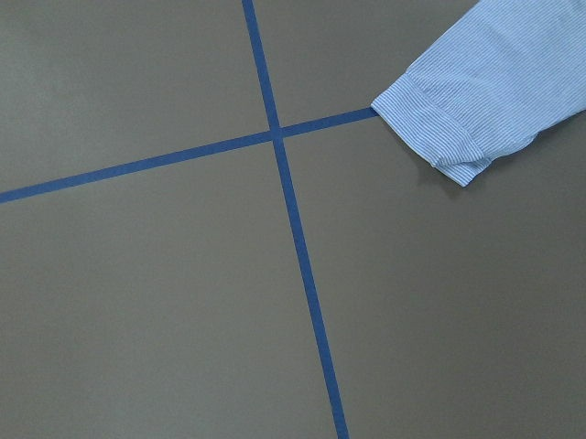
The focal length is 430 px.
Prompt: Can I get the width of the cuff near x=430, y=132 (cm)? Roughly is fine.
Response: ~4 cm

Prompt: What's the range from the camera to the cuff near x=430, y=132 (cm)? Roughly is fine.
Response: ~39 cm

